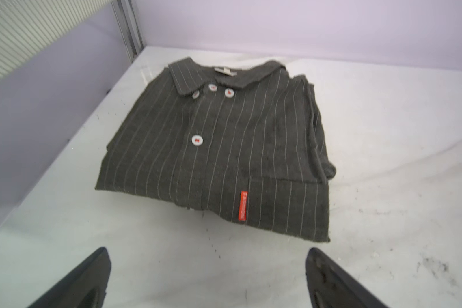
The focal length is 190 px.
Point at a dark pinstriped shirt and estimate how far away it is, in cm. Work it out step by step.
Location: (206, 142)
Endpoints: (129, 112), (327, 158)
Apparent size = √((327 − 129)² + (158 − 112)²) = 203 px
Physical size ≈ 23.0 cm
Depth = focal length × physical size ÷ apparent size = 190 × 23.0 ÷ 203 = 21.5 cm
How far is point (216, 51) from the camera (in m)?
0.406
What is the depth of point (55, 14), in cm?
14.7
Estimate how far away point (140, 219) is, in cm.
20.2
